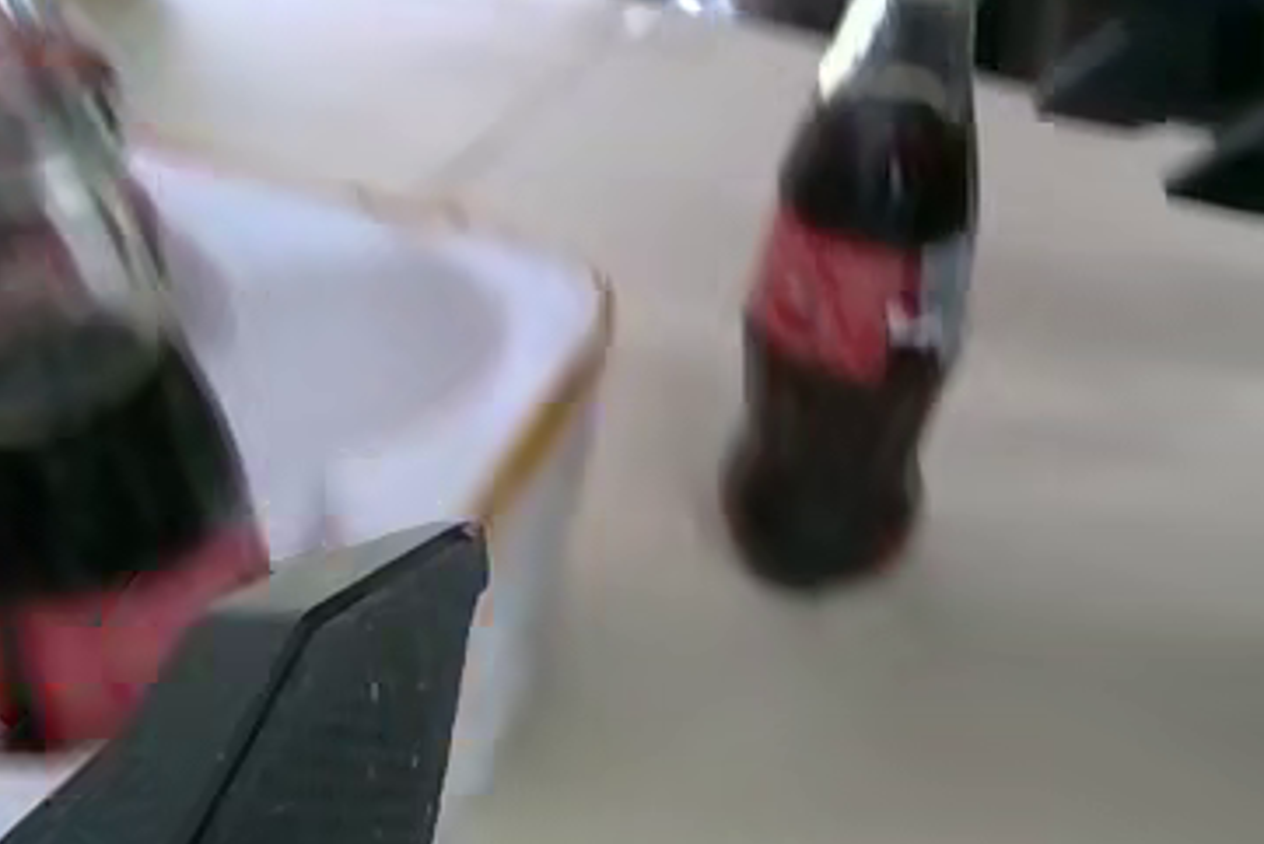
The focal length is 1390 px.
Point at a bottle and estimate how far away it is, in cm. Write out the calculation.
Location: (856, 302)
Edge pixels: (776, 217), (969, 265)
Apparent size = sqrt((969 - 776)**2 + (265 - 217)**2) = 199 px
Real size ~ 4.7 cm
Distance = focal length * real size / apparent size = 1390 * 4.7 / 199 = 32.8 cm
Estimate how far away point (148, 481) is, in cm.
19.2
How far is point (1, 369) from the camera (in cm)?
17.7
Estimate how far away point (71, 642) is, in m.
0.192
